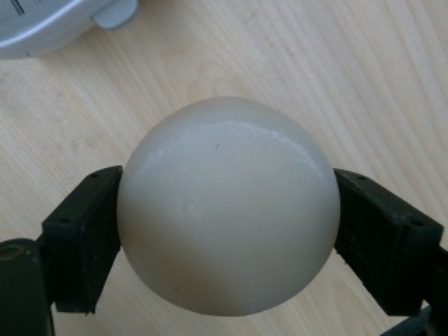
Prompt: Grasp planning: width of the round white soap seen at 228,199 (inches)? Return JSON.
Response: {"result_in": 2.4}

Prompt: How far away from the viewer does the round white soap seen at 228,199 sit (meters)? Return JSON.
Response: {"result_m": 0.078}

